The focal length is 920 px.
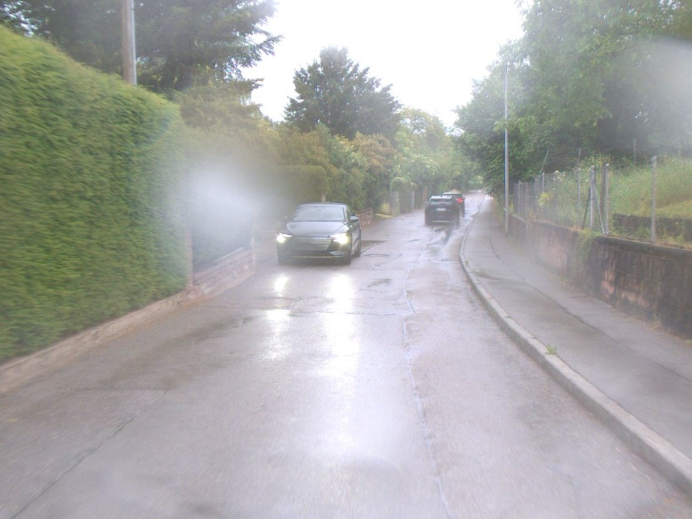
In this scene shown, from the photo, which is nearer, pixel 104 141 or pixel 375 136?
pixel 104 141

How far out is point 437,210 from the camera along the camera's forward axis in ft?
155

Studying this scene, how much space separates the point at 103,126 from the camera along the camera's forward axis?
9.88 meters

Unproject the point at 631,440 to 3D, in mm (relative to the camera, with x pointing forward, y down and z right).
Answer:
(6468, 1200, 1990)

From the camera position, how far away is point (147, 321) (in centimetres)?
1187

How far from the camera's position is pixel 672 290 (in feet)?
36.2

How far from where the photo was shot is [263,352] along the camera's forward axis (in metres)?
10.1

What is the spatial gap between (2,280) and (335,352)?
13.0 feet

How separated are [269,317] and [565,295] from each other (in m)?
5.18

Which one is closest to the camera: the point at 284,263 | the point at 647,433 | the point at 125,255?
the point at 647,433

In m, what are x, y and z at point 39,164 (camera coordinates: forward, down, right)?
(8.09, -0.79, -2.68)

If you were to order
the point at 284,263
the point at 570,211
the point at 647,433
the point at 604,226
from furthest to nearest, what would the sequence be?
1. the point at 284,263
2. the point at 570,211
3. the point at 604,226
4. the point at 647,433

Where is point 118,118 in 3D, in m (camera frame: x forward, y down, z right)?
(10.32, -1.51, -2.55)

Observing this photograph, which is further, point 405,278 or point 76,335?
point 405,278

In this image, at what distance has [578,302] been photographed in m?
13.9

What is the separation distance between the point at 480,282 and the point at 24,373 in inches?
437

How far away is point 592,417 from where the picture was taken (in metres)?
7.27

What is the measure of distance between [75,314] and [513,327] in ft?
17.9

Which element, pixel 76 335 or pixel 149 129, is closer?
pixel 76 335

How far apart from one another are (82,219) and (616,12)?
1784 centimetres

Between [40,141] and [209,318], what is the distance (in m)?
5.07

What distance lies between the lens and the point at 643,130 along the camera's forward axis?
3985 cm

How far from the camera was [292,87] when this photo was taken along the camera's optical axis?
44.9 metres
